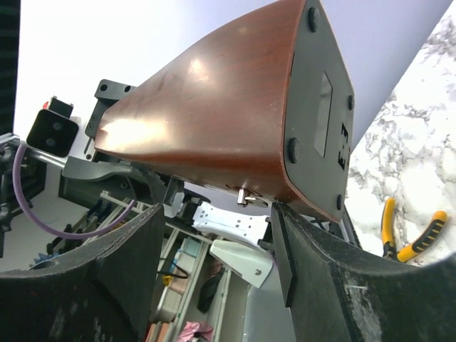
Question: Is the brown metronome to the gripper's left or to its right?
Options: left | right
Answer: right

